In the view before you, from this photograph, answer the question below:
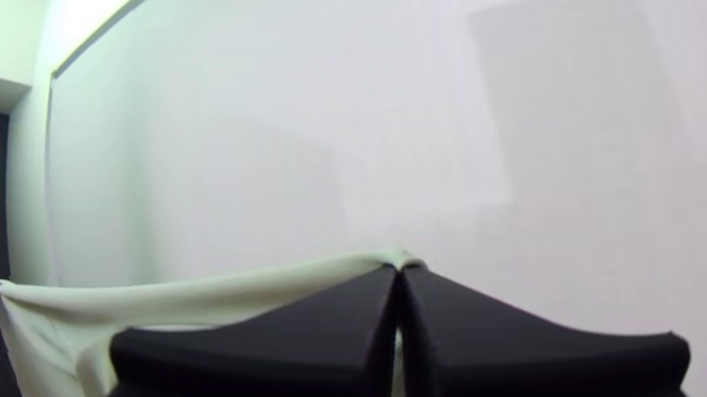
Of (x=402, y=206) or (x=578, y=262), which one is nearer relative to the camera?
(x=578, y=262)

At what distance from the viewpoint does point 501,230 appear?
0.486 meters

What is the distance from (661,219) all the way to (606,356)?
496 millimetres

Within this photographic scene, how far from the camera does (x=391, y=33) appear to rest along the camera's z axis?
550 mm

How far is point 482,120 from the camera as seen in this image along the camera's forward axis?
1.628ft

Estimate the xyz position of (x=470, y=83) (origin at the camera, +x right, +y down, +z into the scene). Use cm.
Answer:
(15.0, -14.8, 50.3)

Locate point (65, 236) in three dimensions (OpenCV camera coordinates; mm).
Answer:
(-803, 120, 940)

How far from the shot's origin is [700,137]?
1.220ft

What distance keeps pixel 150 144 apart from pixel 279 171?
337mm

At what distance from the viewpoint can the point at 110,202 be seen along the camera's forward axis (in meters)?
0.829

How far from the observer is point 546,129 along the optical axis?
1.514ft

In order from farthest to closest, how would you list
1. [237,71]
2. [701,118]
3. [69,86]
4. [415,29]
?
[69,86] > [237,71] > [415,29] > [701,118]

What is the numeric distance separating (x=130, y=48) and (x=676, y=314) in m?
1.137

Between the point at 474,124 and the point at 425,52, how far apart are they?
12.3cm

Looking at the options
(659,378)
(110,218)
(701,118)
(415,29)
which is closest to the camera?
(659,378)

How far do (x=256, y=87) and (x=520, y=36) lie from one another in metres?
0.413

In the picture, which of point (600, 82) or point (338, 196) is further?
point (338, 196)

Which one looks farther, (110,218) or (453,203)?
(110,218)

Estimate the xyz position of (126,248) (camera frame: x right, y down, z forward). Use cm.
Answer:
(-49.5, 11.5, 79.9)

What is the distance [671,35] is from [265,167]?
62.0 centimetres

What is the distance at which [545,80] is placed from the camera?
1.513 ft

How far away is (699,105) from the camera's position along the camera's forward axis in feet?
1.216

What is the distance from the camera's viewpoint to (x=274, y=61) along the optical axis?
63.3 centimetres
